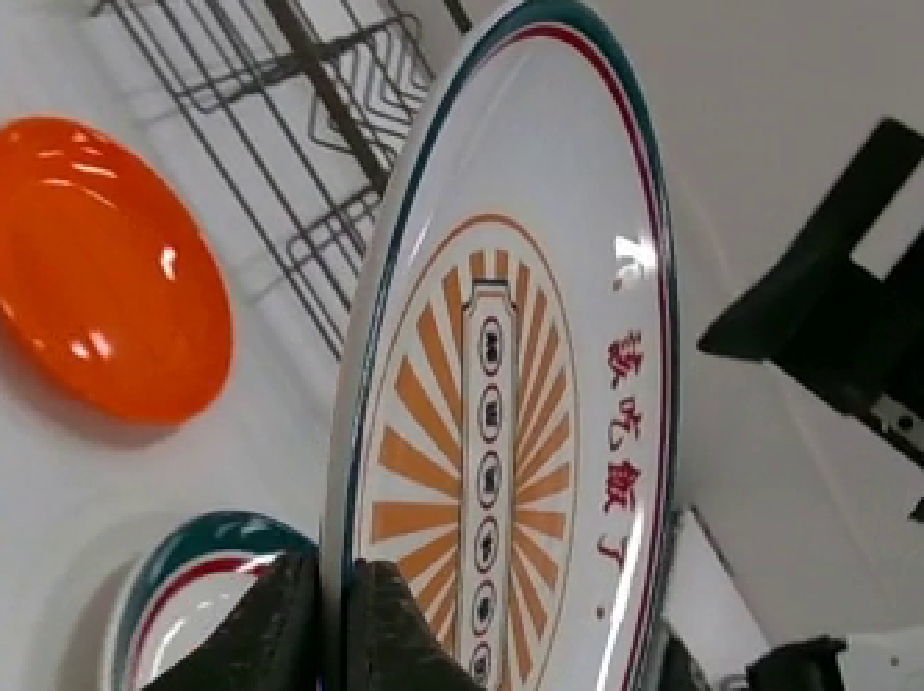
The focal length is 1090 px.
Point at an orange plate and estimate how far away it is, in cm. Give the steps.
Pixel: (101, 276)
Endpoints: (16, 123), (183, 421)
Apparent size = sqrt((183 - 16)^2 + (421 - 123)^2) = 342 px
True size ≈ 14.8 cm
Depth = focal length * true size / apparent size = 1090 * 14.8 / 342 = 47.2 cm
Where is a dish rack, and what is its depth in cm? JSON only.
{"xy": [342, 40], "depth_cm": 81.4}
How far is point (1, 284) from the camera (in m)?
0.437
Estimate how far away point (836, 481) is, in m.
1.024
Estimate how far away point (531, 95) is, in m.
0.169
